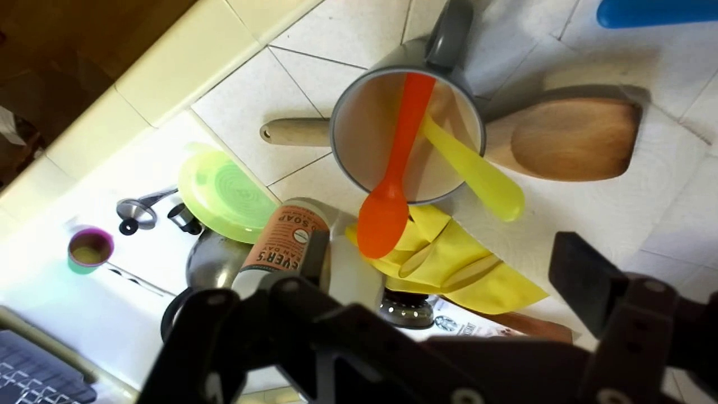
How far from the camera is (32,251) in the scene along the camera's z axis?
2.186 feet

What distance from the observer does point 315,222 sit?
41.6 centimetres

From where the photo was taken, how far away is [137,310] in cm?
102.4

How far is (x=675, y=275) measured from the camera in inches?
15.56

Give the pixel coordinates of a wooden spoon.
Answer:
(572, 141)

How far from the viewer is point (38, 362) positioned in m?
0.861

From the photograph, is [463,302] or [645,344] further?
[463,302]

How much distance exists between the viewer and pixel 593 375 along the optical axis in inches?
2.91

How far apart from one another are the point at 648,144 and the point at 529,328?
9.33 inches

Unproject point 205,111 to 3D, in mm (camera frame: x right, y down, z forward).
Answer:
(-152, -89, 398)

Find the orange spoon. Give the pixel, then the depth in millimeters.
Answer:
(387, 215), 278 millimeters

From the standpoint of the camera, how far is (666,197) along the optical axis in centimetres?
34.1

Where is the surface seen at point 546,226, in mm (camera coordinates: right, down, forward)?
(164, 21, 368)

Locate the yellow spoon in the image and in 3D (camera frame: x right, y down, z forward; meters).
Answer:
(477, 169), at (0.063, -0.019, 0.227)

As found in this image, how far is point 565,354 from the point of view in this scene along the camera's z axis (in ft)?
0.299

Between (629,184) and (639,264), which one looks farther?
(639,264)

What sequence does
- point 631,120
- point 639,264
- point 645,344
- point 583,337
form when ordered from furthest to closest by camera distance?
point 583,337, point 639,264, point 631,120, point 645,344

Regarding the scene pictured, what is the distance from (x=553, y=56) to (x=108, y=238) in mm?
908

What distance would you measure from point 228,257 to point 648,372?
0.687m

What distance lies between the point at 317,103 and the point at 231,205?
1.134 ft
